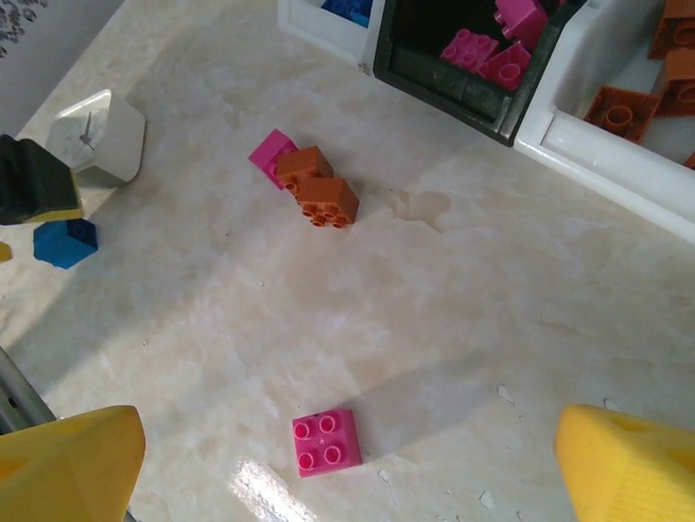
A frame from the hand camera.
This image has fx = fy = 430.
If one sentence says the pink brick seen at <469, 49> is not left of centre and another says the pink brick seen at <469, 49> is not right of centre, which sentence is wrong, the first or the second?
the second
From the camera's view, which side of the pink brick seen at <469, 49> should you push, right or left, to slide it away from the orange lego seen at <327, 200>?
left
